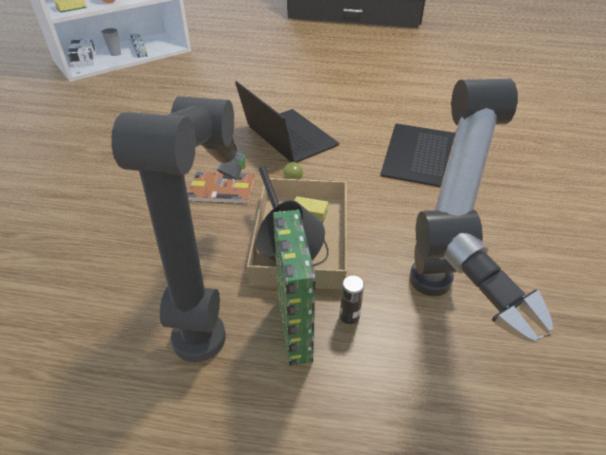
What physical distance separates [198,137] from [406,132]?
1134 mm

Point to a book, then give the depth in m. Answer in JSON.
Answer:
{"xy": [221, 188], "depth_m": 1.546}

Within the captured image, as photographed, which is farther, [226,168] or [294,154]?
[294,154]

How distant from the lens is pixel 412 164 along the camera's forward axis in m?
1.653

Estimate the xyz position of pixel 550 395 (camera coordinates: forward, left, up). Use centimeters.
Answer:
(103.0, -56.0, -38.0)

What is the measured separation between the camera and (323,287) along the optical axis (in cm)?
125.5

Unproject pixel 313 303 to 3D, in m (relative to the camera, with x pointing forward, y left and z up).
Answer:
(0.941, -0.023, -0.155)

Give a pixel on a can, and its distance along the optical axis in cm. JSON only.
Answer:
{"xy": [351, 300], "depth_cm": 109.9}

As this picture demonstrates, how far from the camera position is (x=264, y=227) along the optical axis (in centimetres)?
131.3

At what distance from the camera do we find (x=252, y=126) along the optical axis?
5.970ft

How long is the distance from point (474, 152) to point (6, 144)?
5.566 feet

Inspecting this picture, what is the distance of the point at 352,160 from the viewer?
5.548 feet

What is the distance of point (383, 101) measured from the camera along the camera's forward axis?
201.1cm

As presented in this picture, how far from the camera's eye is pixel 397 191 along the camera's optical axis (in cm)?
156.3

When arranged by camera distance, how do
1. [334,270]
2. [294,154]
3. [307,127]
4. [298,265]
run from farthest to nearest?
[307,127], [294,154], [334,270], [298,265]

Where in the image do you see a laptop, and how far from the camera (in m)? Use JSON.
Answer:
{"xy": [418, 154], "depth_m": 1.696}

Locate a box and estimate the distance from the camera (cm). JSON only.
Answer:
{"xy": [294, 286], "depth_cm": 89.4}

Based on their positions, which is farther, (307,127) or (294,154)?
(307,127)

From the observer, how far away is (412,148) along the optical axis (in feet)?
5.673

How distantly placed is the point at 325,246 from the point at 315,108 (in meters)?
0.820

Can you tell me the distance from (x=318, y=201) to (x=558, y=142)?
1.061m
